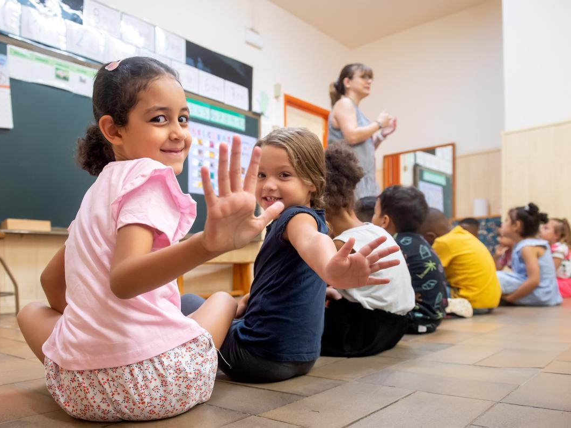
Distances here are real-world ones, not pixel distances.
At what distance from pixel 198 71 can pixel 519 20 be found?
3.34m

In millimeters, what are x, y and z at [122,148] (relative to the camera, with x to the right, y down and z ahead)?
(-345, -139, 1026)

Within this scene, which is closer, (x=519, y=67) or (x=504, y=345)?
(x=504, y=345)

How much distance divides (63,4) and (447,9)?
4.39 m

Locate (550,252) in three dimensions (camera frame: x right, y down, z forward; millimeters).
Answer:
(1986, 288, 3706)

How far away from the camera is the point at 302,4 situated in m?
5.57

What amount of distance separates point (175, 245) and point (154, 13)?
13.2 feet

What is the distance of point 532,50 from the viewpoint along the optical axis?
198 inches

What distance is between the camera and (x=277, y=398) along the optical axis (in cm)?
118

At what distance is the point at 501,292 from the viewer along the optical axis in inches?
144

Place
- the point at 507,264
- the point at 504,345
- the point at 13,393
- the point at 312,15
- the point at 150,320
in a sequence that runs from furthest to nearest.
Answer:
the point at 312,15
the point at 507,264
the point at 504,345
the point at 13,393
the point at 150,320

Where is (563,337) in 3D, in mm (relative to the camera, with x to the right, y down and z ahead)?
(1226, 543, 2179)

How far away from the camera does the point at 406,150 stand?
6.30 meters

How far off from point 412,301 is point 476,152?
4.37m

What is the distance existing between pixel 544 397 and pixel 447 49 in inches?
220

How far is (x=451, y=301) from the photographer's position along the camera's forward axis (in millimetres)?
2930

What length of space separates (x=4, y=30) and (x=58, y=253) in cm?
266

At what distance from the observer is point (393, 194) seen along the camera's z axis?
7.69 feet

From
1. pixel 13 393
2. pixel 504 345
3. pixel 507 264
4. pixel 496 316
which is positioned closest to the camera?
pixel 13 393

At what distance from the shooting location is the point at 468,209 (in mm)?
5822

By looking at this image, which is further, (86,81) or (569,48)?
(569,48)

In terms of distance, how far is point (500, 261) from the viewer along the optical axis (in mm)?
4521

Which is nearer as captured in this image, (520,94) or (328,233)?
(328,233)
